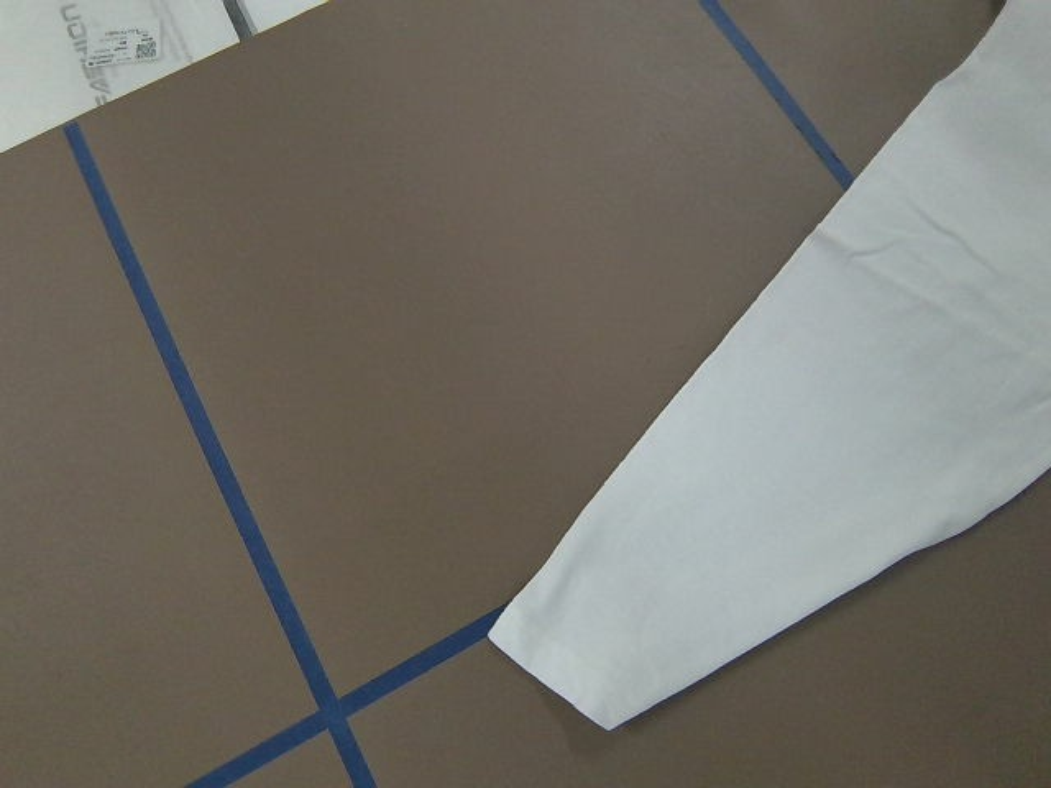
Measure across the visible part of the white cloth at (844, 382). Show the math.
Actual size: about 16.6 cm
Edge pixels: (753, 306), (993, 507)
Size in pixels = sqrt((993 - 753)^2 + (507 - 306)^2) = 313 px
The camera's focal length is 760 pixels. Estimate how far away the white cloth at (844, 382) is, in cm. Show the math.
Depth = focal length * actual size / size in pixels = 760 * 16.6 / 313 = 40.3 cm
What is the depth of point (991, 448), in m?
0.413
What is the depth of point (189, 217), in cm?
46.3
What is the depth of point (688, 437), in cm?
42.0
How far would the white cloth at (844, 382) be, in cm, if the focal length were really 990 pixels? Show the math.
Depth = focal length * actual size / size in pixels = 990 * 16.6 / 313 = 52.5 cm
